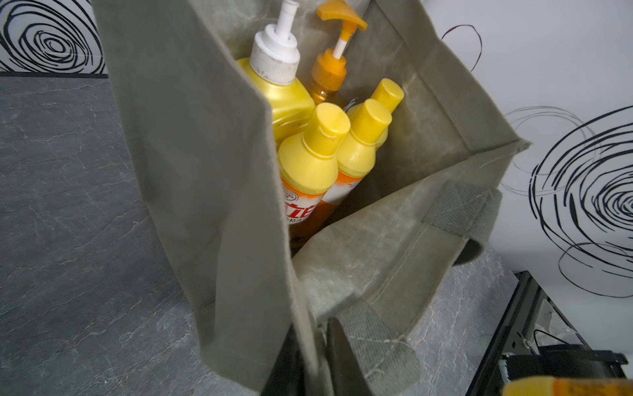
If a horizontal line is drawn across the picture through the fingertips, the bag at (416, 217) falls above it.
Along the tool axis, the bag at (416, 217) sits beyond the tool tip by 7.5 centimeters.
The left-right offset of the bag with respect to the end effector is 7.4 centimeters to the right.
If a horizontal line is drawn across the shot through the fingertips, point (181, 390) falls below it.
